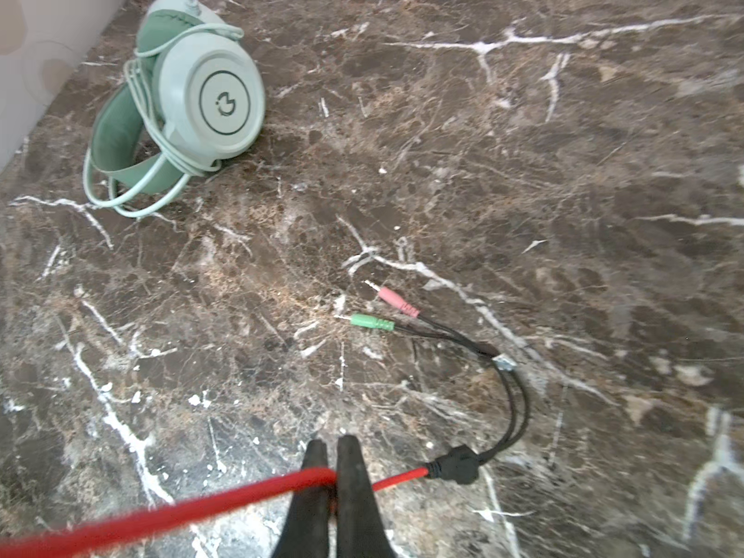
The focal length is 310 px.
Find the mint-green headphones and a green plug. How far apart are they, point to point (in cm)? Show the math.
Mint-green headphones: pixel (192, 96), depth ≈ 27.2 cm
Green plug: pixel (363, 320), depth ≈ 24.8 cm
Gap across the image ≈ 23.1 cm
Depth gap = 27.2 - 24.8 = 2.4 cm
Distance = √(gap across the image² + depth gap²) = √(23.1² + 2.4²) = 23.2 cm
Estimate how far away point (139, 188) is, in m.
0.297
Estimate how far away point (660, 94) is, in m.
0.241
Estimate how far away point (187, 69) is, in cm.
26.2
